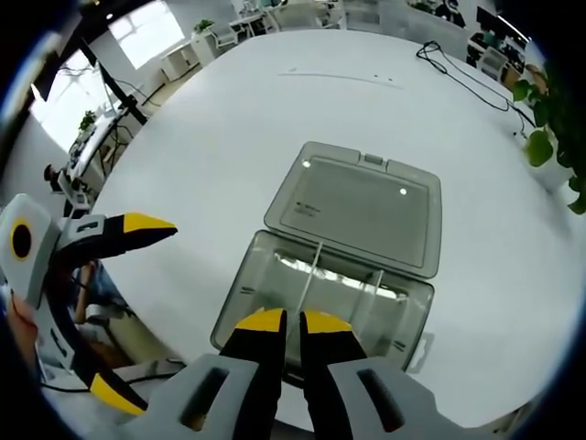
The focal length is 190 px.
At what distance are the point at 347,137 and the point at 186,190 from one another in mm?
250

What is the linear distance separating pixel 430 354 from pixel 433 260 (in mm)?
103

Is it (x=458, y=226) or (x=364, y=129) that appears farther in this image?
(x=364, y=129)

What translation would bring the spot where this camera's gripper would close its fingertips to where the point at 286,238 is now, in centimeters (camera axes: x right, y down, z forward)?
(-1.1, -5.0, 3.8)

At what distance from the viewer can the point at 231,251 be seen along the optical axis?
211 mm

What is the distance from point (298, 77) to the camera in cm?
33.7

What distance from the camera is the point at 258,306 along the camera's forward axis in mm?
181

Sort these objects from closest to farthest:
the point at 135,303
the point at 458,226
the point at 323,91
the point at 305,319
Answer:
the point at 305,319, the point at 458,226, the point at 135,303, the point at 323,91

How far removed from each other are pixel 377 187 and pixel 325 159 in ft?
0.209

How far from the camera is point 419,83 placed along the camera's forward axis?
0.913 feet

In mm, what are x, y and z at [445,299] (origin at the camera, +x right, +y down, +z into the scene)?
(158, 78, 145)

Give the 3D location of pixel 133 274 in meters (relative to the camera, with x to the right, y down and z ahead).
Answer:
(-0.264, 0.082, 0.230)

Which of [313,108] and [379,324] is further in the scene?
[313,108]

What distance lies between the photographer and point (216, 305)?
0.623 feet

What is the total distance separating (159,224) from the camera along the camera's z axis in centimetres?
12.8

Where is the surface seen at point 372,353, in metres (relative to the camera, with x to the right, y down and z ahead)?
(0.074, 0.122, 0.143)

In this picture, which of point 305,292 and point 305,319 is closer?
point 305,319

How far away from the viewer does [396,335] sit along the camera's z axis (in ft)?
0.469

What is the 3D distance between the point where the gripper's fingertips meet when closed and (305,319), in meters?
0.029

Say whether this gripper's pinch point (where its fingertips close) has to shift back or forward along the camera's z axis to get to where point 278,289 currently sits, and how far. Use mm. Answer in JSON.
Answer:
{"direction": "forward", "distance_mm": 60}

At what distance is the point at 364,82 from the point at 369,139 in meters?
0.186

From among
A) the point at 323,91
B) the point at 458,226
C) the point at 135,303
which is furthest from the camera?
the point at 323,91

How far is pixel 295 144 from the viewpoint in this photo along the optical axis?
0.254m

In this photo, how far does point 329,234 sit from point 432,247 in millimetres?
98

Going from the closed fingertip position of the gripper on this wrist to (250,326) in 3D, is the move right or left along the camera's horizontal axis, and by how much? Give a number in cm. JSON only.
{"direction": "left", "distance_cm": 2.6}

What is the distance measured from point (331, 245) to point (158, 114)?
669mm

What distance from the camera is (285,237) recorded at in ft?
0.537
